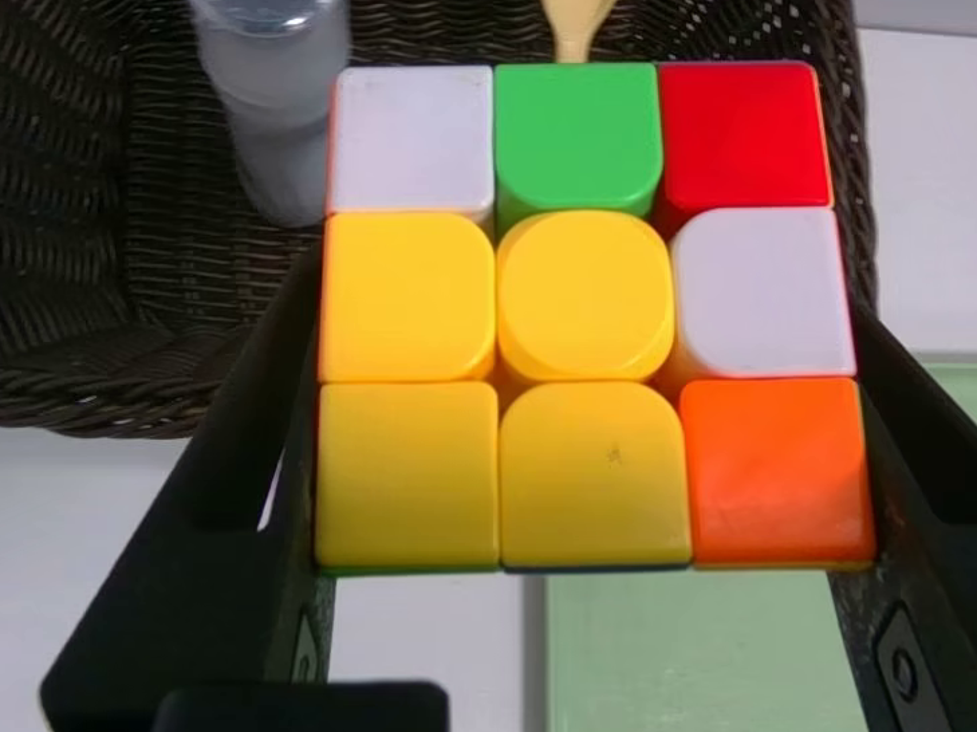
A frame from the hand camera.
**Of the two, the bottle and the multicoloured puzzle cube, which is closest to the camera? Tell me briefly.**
The nearer one is the multicoloured puzzle cube.

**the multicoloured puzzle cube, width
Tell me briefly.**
It measures about 6.1 centimeters.

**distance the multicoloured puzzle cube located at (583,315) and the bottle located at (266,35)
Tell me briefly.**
It comes to 13.9 centimeters.

